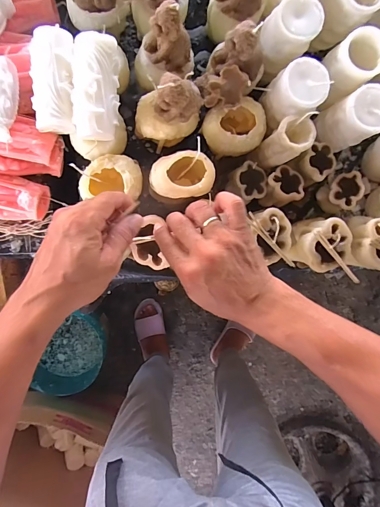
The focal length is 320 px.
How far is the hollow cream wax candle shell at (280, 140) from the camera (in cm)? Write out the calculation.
Endpoints: (255, 161), (312, 121)
Physical span ≈ 9.3 cm
Span in the image = √((312 − 255)² + (161 − 121)²) = 70 px
Depth = focal length × physical span ÷ span in the image = 320 × 9.3 ÷ 70 = 42.5 cm
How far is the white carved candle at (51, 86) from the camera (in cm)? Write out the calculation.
Endpoints: (51, 25), (52, 132)
Physical span ≈ 13.2 cm
Span in the image = √((52 − 51)² + (132 − 25)²) = 107 px
Depth = focal length × physical span ÷ span in the image = 320 × 13.2 ÷ 107 = 39.5 cm
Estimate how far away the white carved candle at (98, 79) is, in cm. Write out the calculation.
Endpoints: (96, 31), (94, 140)
Physical span ≈ 13.2 cm
Span in the image = √((96 − 94)² + (140 − 31)²) = 109 px
Depth = focal length × physical span ÷ span in the image = 320 × 13.2 ÷ 109 = 38.8 cm
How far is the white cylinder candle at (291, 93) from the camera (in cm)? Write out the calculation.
Endpoints: (261, 104), (328, 72)
Physical span ≈ 9.6 cm
Span in the image = √((328 − 261)² + (104 − 72)²) = 74 px
Depth = focal length × physical span ÷ span in the image = 320 × 9.6 ÷ 74 = 41.5 cm
